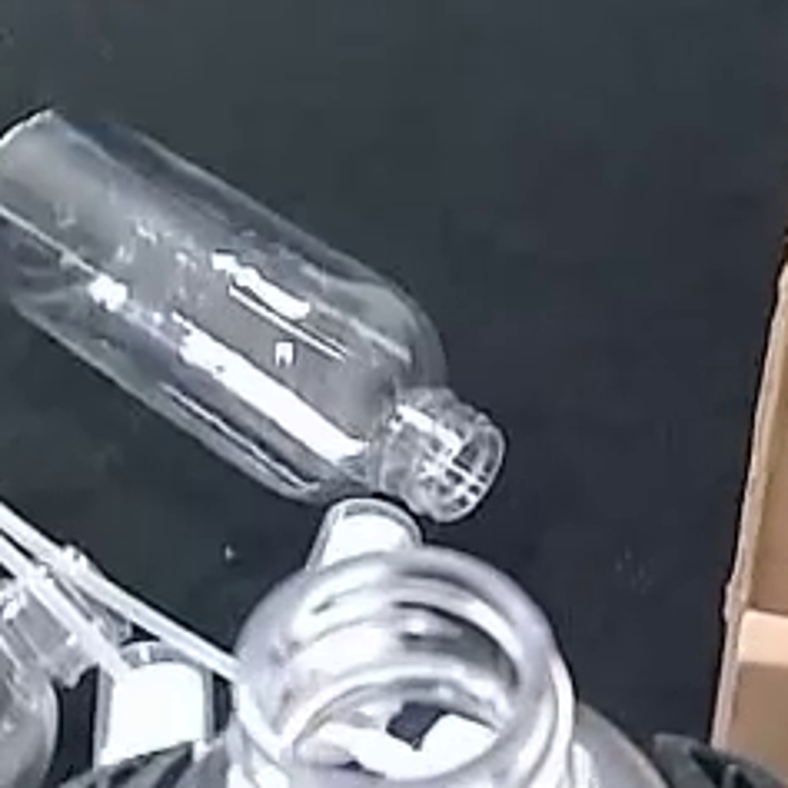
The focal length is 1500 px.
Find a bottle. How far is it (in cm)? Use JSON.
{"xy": [194, 294], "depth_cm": 26.0}
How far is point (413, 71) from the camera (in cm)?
32.0
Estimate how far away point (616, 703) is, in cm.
23.1
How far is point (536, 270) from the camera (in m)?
0.28
